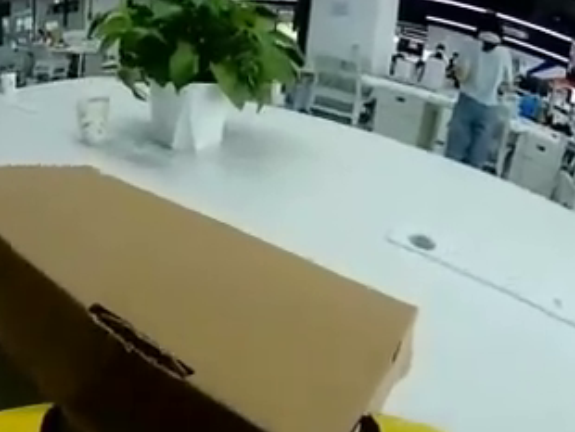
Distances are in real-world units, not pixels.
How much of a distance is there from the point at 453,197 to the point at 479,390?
482mm

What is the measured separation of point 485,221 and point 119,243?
0.630 metres

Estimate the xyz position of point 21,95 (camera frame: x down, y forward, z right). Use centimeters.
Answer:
(-45.9, 113.0, -93.6)

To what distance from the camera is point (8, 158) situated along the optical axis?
562 millimetres

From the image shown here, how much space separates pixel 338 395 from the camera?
10.2 cm

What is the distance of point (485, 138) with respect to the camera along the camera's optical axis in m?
2.516

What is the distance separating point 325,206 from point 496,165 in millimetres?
2774

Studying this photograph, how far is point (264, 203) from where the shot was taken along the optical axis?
20.94 inches

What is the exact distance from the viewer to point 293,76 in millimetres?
670

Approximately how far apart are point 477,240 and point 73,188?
540 millimetres

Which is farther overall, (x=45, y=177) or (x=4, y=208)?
(x=45, y=177)

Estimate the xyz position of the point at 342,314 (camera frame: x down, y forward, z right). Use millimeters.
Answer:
(35, 137, 20)

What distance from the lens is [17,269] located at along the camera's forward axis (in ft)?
0.390

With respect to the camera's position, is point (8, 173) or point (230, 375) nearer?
point (230, 375)

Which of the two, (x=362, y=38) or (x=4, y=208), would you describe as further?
(x=362, y=38)

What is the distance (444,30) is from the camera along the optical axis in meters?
5.687

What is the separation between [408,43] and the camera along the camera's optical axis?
19.448 ft

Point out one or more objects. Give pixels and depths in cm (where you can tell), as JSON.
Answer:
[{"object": "white table", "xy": [561, 386]}, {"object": "shoe box", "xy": [171, 312], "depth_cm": 11.6}]
